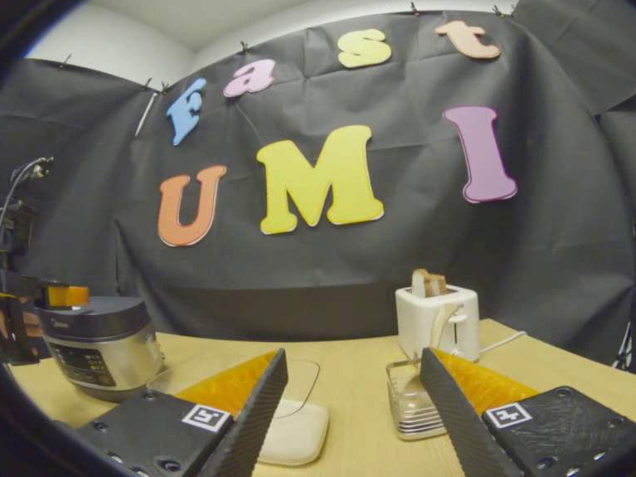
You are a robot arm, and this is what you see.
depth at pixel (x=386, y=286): 65.9 centimetres
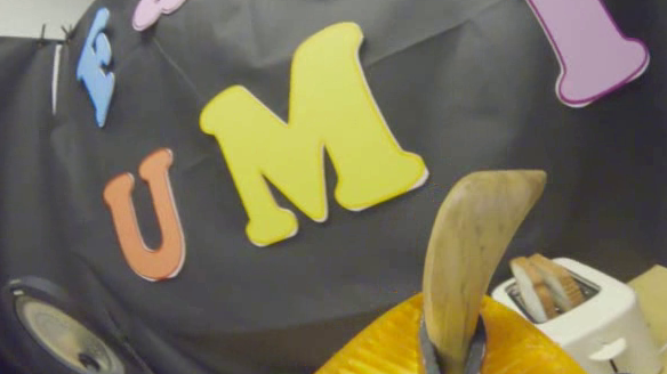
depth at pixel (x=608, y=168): 40.9 centimetres
